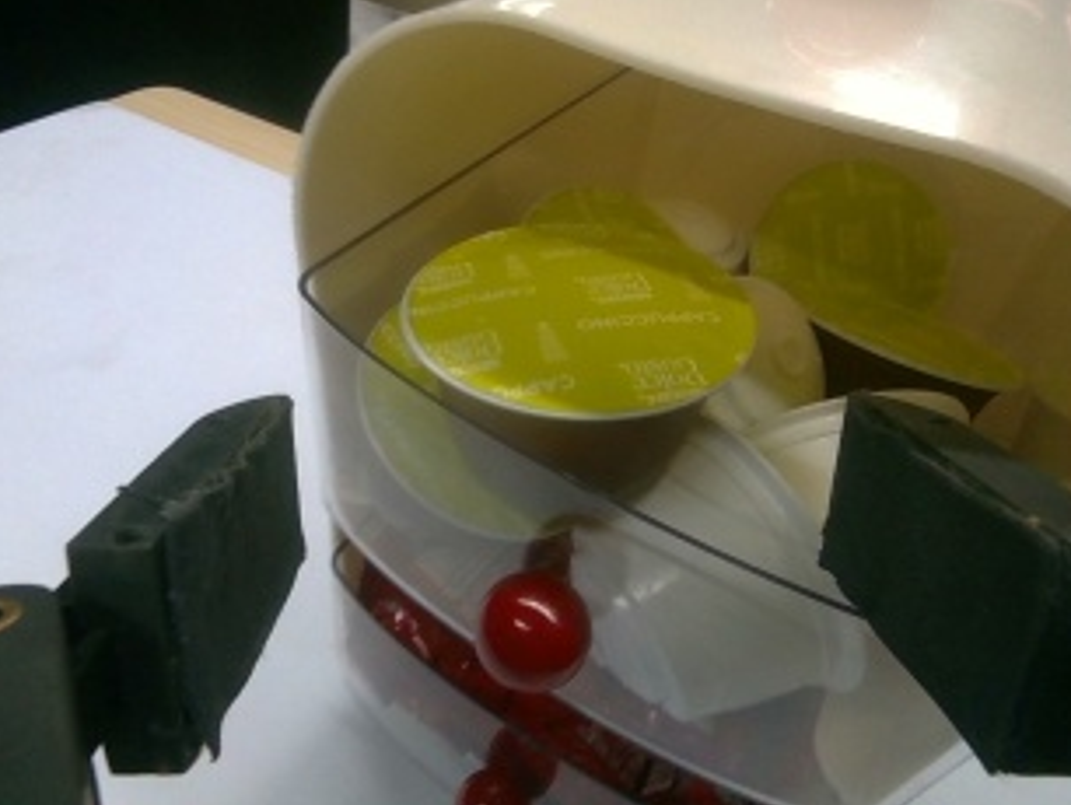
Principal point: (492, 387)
Query: Where in 3D space is the small red ball handle, relative to the camera? Use the camera axes x right, y down, z forward and give the answer in mm.
Result: (6, 34, 107)
